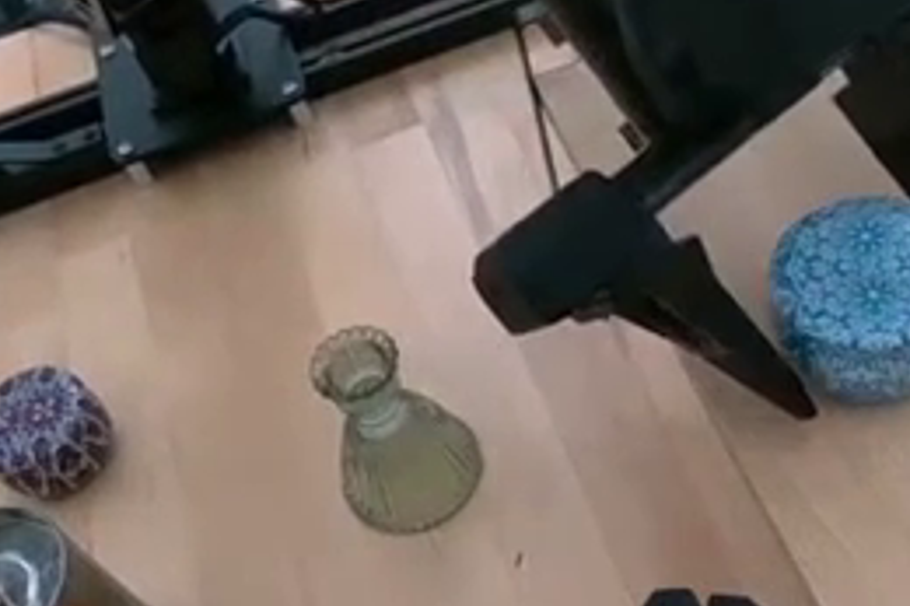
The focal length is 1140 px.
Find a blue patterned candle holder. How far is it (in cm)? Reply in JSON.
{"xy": [869, 260], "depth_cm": 35.0}
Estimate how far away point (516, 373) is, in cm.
58.3
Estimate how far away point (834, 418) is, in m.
0.368
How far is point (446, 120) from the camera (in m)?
0.694
